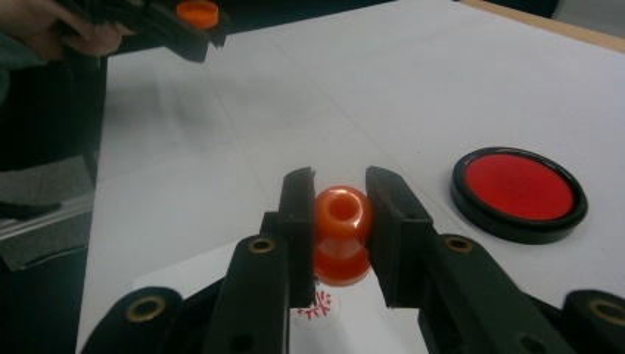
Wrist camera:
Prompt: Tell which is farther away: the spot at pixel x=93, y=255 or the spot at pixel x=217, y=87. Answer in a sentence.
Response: I think the spot at pixel x=217, y=87.

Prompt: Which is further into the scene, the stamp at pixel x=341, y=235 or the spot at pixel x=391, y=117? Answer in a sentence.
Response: The spot at pixel x=391, y=117 is deeper.

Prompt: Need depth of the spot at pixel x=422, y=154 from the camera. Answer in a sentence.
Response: That's 9.1 in.

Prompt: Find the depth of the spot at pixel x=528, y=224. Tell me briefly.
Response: Around 6.5 in.

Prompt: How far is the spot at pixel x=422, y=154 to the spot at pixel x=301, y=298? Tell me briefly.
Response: 7.2 in or so.

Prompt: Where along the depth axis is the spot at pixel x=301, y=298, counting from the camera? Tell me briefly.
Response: Maybe 2.8 in.

